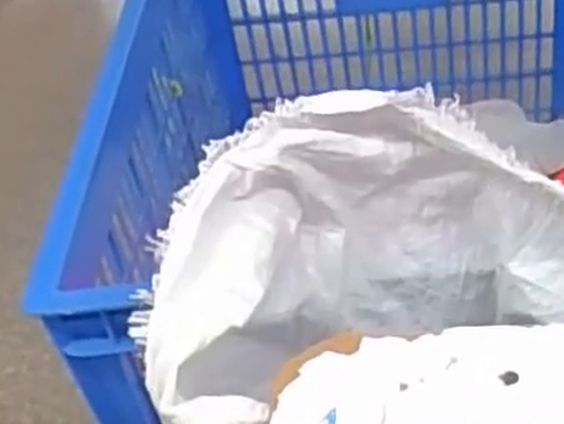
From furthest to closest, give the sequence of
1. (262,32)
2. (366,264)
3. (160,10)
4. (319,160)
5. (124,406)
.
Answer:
(262,32), (160,10), (124,406), (366,264), (319,160)

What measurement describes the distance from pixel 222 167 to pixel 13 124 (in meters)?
1.629

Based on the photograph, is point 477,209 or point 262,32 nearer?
point 477,209

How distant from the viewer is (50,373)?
55.24 inches

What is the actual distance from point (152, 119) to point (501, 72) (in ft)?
2.221

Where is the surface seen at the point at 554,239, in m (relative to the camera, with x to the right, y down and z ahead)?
(0.196, 0.020, 0.645)

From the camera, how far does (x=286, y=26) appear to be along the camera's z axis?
1413 millimetres

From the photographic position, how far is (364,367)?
1.436ft

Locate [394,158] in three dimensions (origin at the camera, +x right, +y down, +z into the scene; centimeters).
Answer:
(8.0, -3.8, 65.2)

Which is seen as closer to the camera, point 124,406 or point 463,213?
point 463,213

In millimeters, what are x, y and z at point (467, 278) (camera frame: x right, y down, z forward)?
(144, 52, 705)

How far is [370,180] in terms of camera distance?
664 millimetres

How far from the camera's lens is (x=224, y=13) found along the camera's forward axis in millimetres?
1395

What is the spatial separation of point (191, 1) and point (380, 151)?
2.276ft

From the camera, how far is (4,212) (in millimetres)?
1771

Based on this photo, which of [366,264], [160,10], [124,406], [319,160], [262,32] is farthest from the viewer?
[262,32]

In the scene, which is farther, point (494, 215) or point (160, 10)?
point (160, 10)

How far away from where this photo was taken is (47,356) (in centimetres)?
142.2

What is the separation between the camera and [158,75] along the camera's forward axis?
1123mm

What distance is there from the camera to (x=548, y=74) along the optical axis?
56.40 inches

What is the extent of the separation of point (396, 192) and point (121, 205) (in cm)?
37.6

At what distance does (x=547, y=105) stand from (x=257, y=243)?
0.954 metres

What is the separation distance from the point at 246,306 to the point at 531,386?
22.0 centimetres
